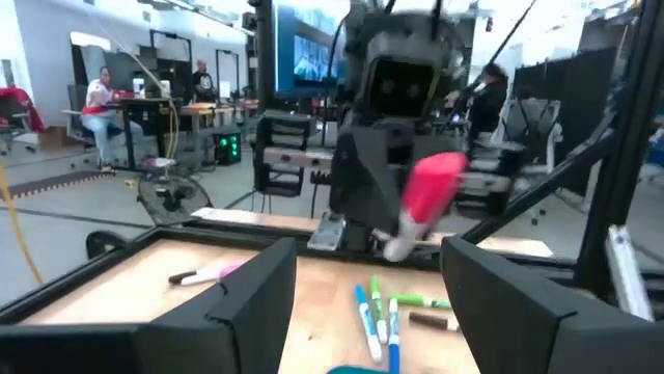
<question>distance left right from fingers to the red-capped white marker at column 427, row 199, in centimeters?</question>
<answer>Close to 2.7 cm to the right.</answer>
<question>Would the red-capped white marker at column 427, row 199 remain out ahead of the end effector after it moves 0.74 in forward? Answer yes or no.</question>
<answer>yes</answer>
